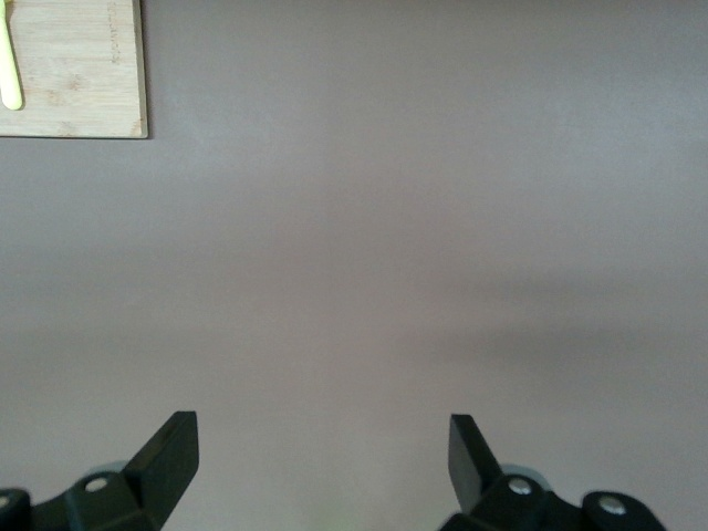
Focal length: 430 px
Given the surface at (316, 20) and the table at pixel (321, 437), the farther one from the lens is the table at pixel (321, 437).
Given the surface at (123, 364) and the surface at (172, 24), the farther one from the lens is the surface at (123, 364).
Given the surface at (453, 477) and the surface at (0, 372), the farther one from the lens is the surface at (0, 372).
Measured point to point, the table at pixel (321, 437) and the surface at (316, 20) are 56.7 cm apart.
From the lens, the surface at (444, 355) is about 60.3 cm away.
As far as I can tell, the surface at (350, 129) is 54.9 cm from the camera.
